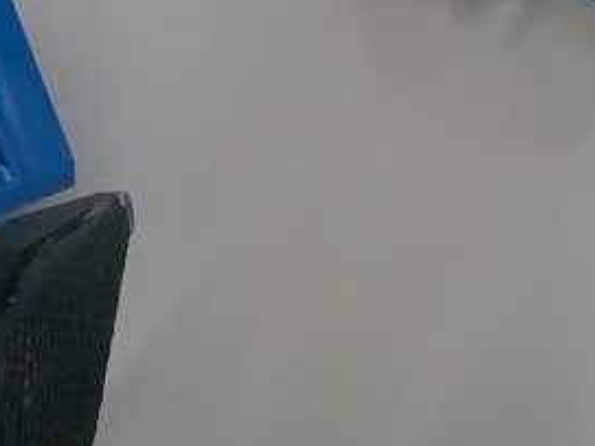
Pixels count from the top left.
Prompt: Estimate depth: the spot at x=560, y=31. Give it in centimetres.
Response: The camera is 38 centimetres from the spot at x=560, y=31.

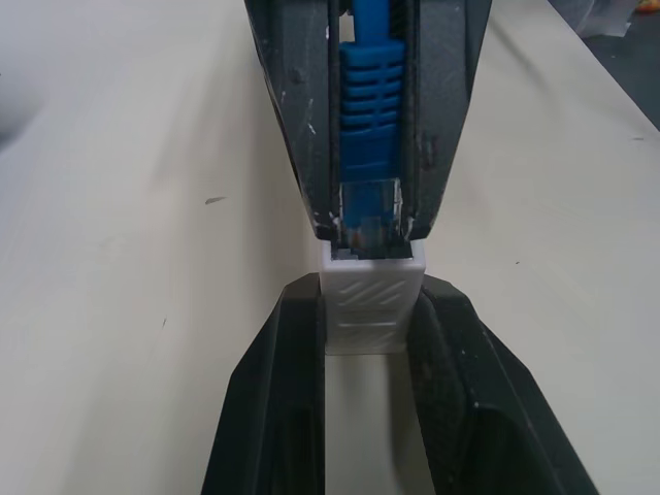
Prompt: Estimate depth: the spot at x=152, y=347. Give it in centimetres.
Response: The camera is 10 centimetres from the spot at x=152, y=347.

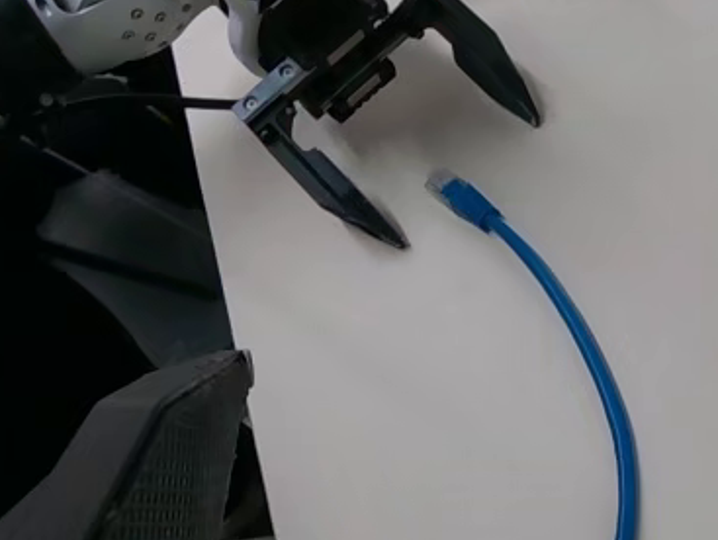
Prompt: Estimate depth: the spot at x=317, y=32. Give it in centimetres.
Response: The camera is 31 centimetres from the spot at x=317, y=32.

